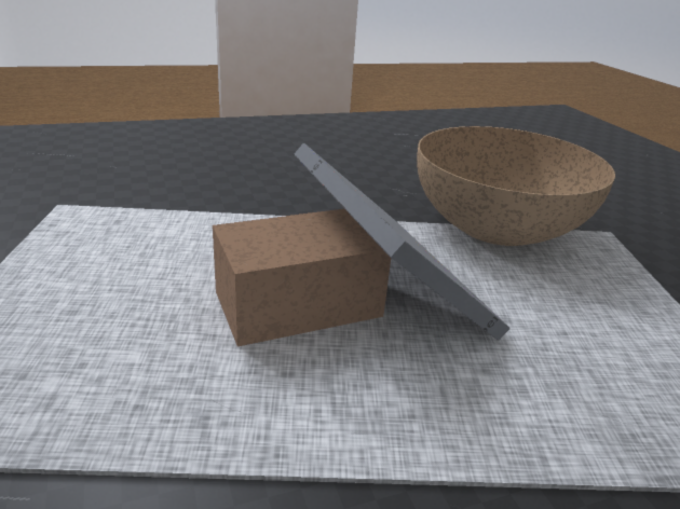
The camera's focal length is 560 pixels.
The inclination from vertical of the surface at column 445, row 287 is 0 deg.
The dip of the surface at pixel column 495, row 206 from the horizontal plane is 81 deg.
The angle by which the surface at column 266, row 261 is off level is 0 deg.
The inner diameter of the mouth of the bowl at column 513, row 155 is 13 cm.
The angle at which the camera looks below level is 30 deg.
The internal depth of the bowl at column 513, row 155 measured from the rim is 5 cm.
